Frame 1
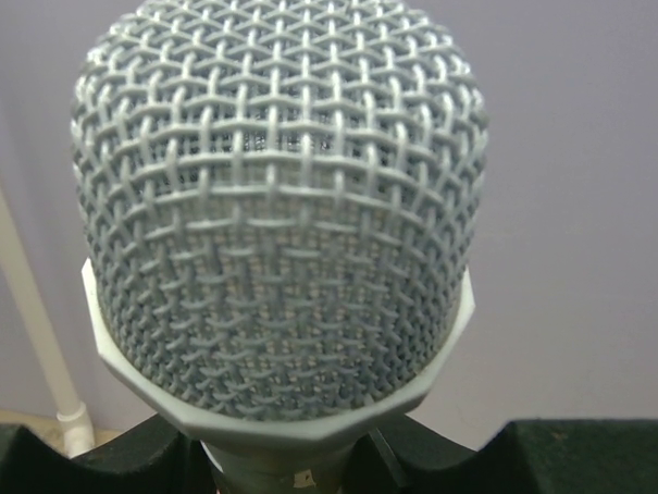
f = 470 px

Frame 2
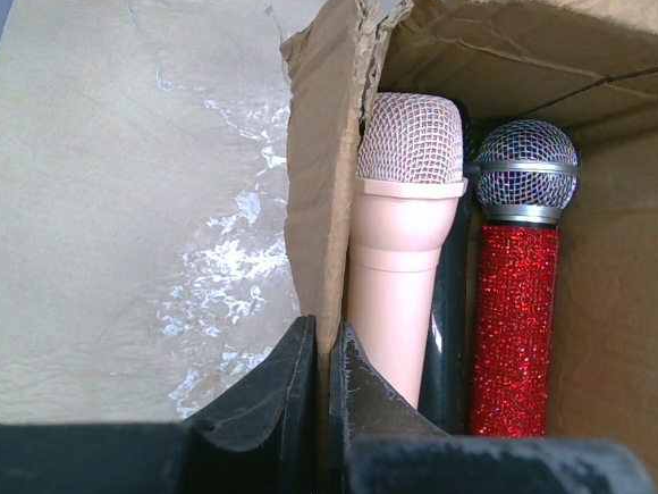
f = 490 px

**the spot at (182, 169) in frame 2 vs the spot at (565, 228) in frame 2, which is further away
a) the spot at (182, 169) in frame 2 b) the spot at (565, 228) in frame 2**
a

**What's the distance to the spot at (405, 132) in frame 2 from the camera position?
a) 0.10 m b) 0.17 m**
b

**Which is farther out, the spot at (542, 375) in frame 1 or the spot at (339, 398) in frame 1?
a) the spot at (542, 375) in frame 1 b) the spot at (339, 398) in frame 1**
a

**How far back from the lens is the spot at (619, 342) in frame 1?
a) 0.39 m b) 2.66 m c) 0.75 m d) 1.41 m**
a

